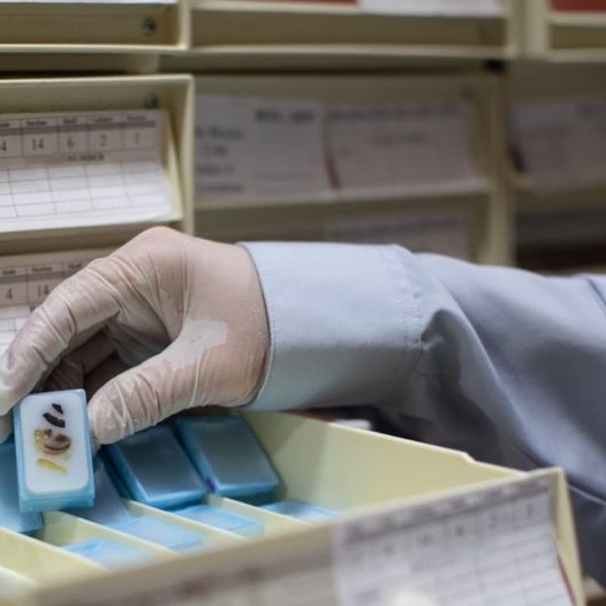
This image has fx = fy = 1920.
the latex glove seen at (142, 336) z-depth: 80.5 cm
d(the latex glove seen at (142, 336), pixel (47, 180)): 7.6 cm
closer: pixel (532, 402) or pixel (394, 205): pixel (532, 402)
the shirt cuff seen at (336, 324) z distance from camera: 78.5 cm
